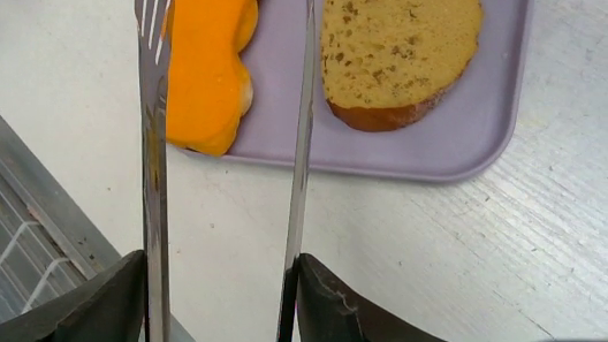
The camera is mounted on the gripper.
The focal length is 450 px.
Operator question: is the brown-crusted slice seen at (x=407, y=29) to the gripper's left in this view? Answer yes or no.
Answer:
no
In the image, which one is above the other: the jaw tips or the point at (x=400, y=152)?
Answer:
the point at (x=400, y=152)
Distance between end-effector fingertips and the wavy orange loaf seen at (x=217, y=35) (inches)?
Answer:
7.3
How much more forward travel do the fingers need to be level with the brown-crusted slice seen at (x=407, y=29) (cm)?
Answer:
15.0
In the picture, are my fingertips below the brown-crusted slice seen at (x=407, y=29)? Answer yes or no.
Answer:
yes
